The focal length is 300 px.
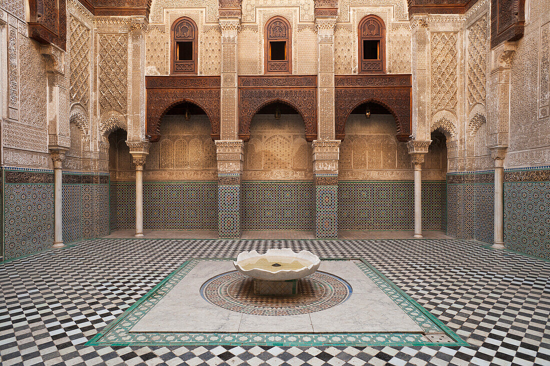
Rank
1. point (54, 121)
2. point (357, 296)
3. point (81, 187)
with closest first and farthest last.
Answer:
point (357, 296) < point (54, 121) < point (81, 187)

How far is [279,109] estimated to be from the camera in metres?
7.77

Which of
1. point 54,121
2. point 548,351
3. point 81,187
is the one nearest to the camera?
point 548,351

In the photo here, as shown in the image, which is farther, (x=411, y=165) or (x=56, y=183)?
(x=411, y=165)

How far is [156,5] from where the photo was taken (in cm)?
725

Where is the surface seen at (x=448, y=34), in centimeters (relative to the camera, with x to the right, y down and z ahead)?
(391, -335, 687)

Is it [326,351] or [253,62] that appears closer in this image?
[326,351]

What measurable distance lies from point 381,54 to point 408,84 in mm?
973

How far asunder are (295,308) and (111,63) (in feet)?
22.7

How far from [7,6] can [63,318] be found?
5.01 m

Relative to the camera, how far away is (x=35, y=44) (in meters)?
5.34

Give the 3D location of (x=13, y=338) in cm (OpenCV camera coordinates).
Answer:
(-207, 124, 242)

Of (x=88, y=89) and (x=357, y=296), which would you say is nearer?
(x=357, y=296)

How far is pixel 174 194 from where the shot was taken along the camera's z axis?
8.05m

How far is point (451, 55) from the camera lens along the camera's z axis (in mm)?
6852

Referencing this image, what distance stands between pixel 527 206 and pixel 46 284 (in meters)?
7.38

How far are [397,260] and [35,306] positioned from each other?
4.76 meters

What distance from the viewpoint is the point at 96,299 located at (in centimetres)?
323

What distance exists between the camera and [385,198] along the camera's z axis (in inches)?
313

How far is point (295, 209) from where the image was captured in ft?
26.0

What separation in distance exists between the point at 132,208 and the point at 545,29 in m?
9.29

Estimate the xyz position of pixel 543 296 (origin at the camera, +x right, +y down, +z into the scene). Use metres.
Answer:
(2.91, 1.23, 3.30)

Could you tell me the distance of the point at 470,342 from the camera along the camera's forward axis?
2359 mm
